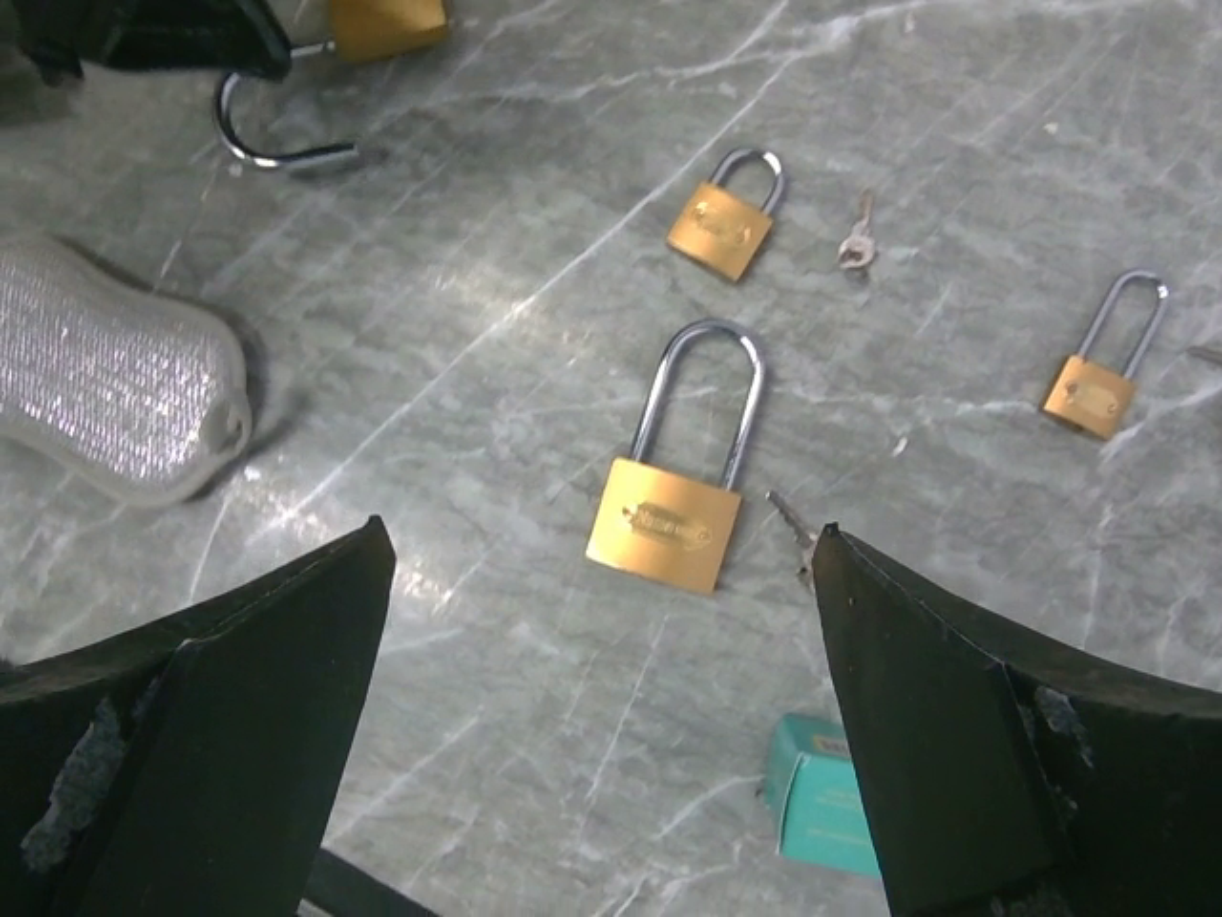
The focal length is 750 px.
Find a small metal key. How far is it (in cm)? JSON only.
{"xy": [860, 249], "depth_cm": 32.5}
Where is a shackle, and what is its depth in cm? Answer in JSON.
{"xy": [711, 325], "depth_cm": 32.3}
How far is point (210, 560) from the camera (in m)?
0.344
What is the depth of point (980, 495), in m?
0.321
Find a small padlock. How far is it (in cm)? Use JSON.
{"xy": [718, 230], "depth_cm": 32.1}
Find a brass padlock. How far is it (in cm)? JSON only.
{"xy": [663, 524], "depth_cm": 31.4}
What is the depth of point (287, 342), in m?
0.345
